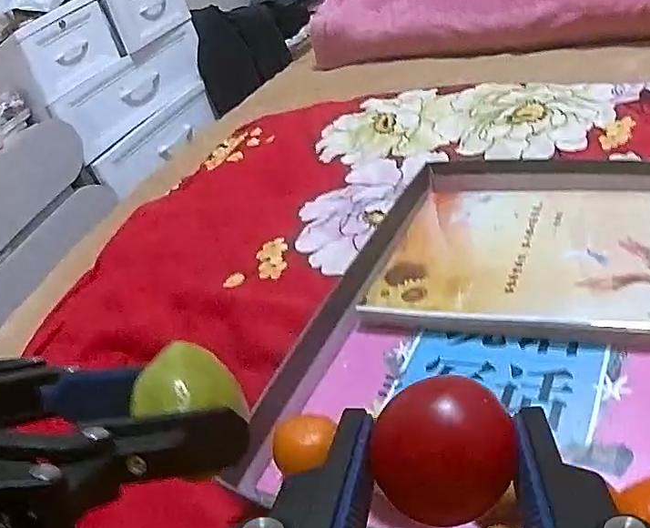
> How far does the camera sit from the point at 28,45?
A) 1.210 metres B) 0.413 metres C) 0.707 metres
A
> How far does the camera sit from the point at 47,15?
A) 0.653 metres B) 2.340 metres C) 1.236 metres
C
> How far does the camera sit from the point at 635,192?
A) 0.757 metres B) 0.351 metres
B
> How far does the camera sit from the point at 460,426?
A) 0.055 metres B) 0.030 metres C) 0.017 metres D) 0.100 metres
D
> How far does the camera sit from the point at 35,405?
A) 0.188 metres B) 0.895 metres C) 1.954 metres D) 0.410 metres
A
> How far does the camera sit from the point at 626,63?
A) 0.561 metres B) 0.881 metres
A
